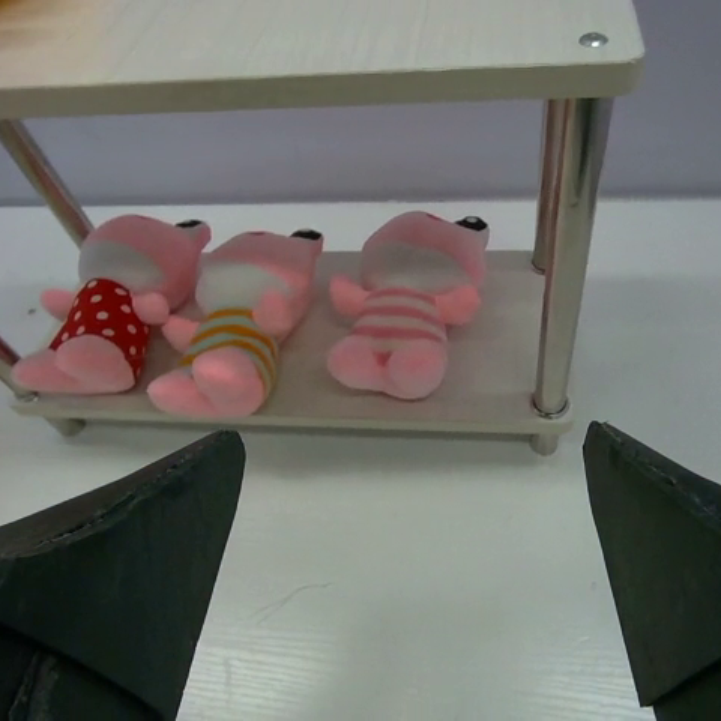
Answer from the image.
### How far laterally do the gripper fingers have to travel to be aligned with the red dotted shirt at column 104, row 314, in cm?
26.0 cm to the left.

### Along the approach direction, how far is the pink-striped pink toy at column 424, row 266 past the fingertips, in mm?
280 mm.

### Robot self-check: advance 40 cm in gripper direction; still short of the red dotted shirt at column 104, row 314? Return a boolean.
False

